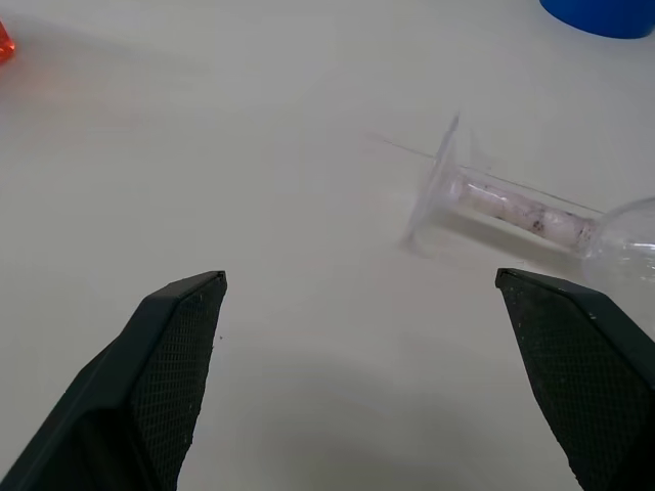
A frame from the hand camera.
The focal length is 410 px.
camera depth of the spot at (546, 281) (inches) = 3.3
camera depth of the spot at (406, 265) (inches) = 8.2
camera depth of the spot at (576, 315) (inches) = 2.8
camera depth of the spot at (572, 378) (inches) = 2.9
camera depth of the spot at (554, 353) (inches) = 3.1
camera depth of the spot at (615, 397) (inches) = 2.5
